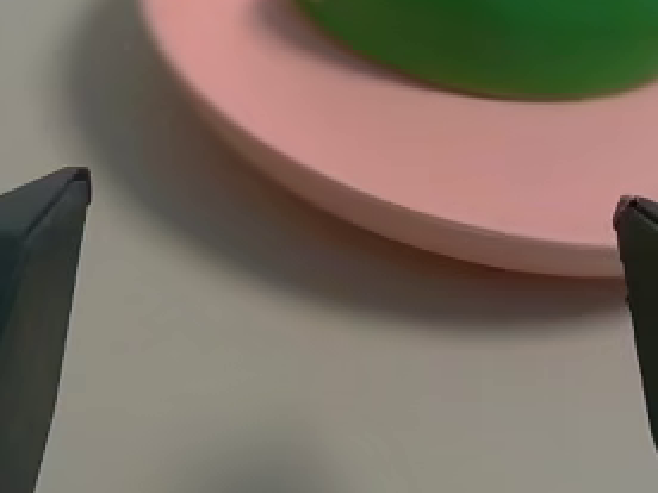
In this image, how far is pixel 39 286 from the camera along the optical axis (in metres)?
0.102

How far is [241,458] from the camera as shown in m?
0.170

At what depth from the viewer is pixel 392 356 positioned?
0.188m

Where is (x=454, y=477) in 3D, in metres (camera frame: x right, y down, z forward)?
(0.021, 0.040, 0.169)

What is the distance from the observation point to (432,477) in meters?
0.169

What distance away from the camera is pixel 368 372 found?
18.5 cm

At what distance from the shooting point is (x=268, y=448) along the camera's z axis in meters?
0.172

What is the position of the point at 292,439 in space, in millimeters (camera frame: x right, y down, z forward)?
(-7, 35, 173)

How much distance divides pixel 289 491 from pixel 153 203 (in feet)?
0.261

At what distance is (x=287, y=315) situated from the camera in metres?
0.195

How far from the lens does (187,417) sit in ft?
0.578

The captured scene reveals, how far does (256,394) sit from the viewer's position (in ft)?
0.593

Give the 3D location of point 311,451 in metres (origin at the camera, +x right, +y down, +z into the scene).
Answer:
(-0.003, 0.036, 0.172)

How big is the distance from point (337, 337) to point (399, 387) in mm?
17
